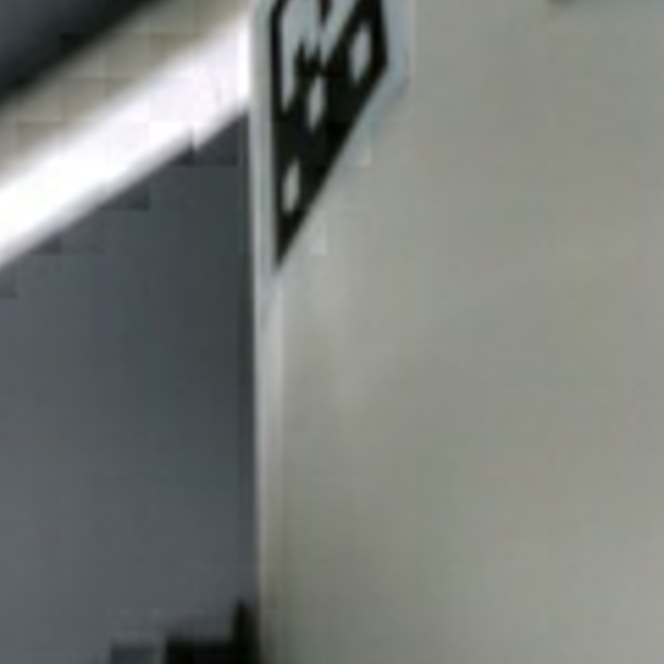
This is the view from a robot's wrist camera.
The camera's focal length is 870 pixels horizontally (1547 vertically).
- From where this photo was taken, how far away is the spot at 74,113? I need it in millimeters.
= 333
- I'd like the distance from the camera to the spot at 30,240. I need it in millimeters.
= 394
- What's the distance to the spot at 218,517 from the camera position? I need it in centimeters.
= 48.4
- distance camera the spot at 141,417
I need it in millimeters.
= 448
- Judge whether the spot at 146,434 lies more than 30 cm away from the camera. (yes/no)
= yes
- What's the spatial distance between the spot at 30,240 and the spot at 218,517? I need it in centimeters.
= 14.4
